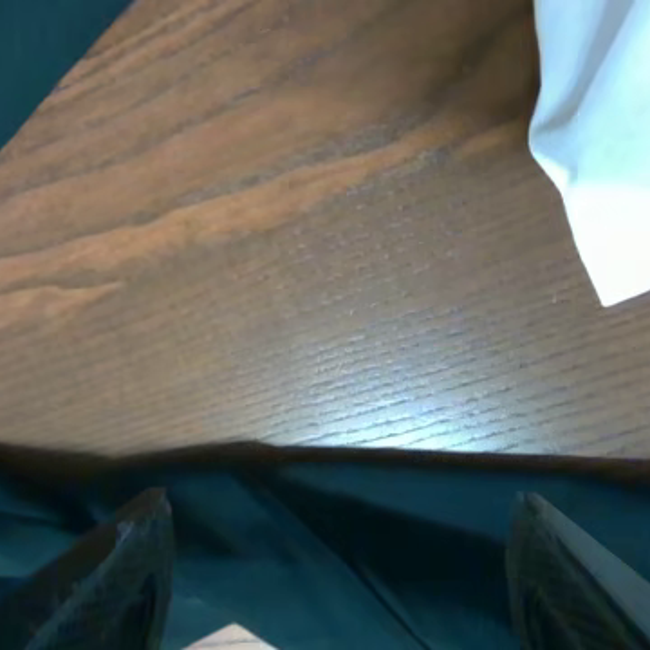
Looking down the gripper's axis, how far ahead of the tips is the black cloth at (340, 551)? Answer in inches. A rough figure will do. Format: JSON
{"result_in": 4}

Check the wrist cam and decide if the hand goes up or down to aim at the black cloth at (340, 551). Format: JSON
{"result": "down"}

